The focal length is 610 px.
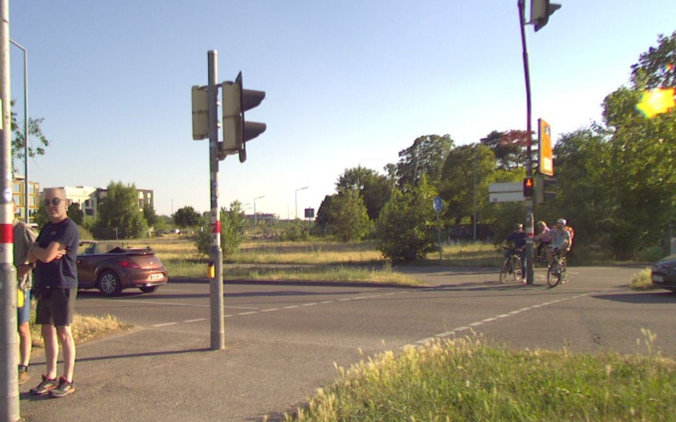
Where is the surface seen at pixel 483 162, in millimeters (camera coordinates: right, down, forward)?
(17929, -5866, 81271)

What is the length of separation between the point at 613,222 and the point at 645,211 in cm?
124

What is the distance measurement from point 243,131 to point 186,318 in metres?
3.47

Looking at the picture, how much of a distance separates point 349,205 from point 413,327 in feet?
174

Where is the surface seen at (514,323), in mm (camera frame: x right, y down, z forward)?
(2453, 1566, 9144)

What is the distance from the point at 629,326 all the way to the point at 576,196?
19616mm

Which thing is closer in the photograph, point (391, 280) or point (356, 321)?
point (356, 321)

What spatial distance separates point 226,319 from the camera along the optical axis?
905 cm

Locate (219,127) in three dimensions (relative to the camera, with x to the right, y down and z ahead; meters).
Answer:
(-1.40, -0.95, 7.08)

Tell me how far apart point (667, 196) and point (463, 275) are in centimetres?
1231

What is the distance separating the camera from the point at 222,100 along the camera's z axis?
6962mm

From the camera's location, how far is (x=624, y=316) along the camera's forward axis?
10.1 meters

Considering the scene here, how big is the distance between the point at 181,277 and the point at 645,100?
2230cm

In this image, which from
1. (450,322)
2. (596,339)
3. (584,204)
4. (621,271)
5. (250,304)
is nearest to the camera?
(596,339)

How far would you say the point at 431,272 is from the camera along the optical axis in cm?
2123

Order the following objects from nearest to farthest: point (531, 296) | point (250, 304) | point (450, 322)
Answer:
1. point (450, 322)
2. point (250, 304)
3. point (531, 296)

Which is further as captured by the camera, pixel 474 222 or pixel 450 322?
pixel 474 222

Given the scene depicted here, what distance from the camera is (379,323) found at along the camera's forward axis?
881 centimetres

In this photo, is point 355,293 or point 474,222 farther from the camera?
point 474,222

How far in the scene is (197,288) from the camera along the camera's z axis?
15.4m

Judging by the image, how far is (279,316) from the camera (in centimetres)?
947

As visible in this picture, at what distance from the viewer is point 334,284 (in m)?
17.4

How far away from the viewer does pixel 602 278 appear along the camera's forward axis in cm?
1909
